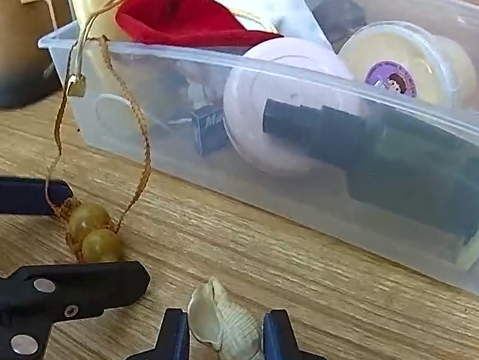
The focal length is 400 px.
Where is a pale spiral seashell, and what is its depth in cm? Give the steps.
Position in the image: (229, 336)
Edge pixels: (219, 356), (256, 319)
Size in the image = √((256 - 219)² + (356 - 319)²) = 52 px
Real size ≈ 1.6 cm
Depth = focal length · real size / size in the image = 400 · 1.6 / 52 = 12.3 cm
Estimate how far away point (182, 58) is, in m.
0.14
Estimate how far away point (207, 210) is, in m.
0.19
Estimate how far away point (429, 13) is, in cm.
20.0
